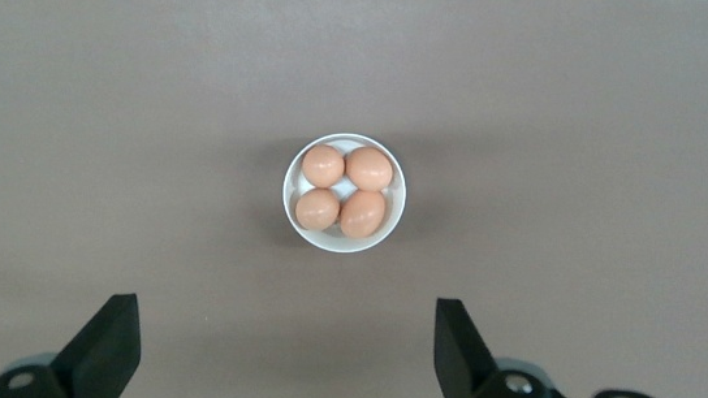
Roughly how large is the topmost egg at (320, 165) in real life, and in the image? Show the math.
Physical span ≈ 4.0 cm
Edges: (302, 165), (344, 165)
Span in pixels = 344 - 302 = 42 px
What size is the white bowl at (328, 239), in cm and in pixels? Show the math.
Physical span ≈ 12.1 cm
Edges: (283, 192), (405, 192)
Span in pixels = 405 - 283 = 122 px
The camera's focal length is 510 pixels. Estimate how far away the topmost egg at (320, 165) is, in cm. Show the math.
Depth = focal length × physical span / span in pixels = 510 × 4.0 / 42 = 48.6 cm
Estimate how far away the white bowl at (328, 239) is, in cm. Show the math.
Depth = focal length × physical span / span in pixels = 510 × 12.1 / 122 = 50.6 cm
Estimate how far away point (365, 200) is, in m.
0.49
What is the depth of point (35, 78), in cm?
52.5
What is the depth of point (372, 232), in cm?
50.3
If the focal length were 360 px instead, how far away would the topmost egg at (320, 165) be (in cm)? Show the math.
Depth = focal length × physical span / span in pixels = 360 × 4.0 / 42 = 34.3 cm
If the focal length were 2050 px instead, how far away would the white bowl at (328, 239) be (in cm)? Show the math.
Depth = focal length × physical span / span in pixels = 2050 × 12.1 / 122 = 203.3 cm
